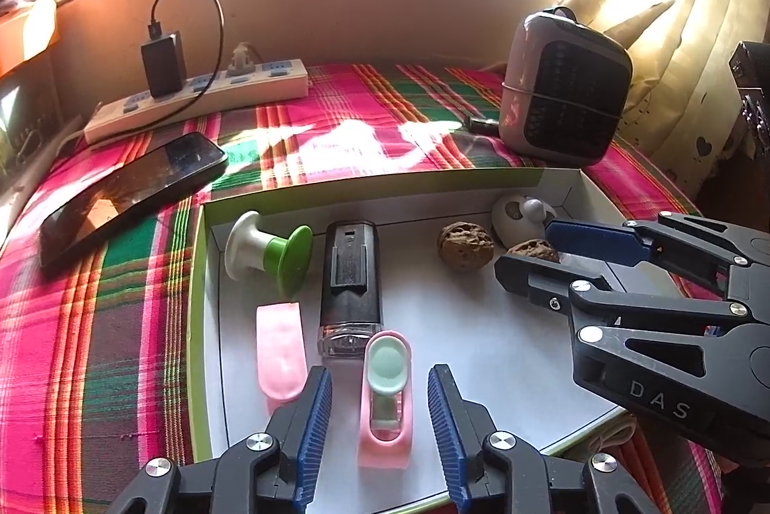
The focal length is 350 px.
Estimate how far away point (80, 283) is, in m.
0.153
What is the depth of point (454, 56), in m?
0.440
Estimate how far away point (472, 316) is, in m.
0.163
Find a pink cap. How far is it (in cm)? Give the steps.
Location: (281, 349)
Opposite edges: (256, 359), (305, 354)
Size in the image = sqrt((305 - 256)^2 + (359 - 354)^2) = 49 px
Physical size: about 1.8 cm
Depth = focal length * physical size / size in the image = 350 * 1.8 / 49 = 12.9 cm
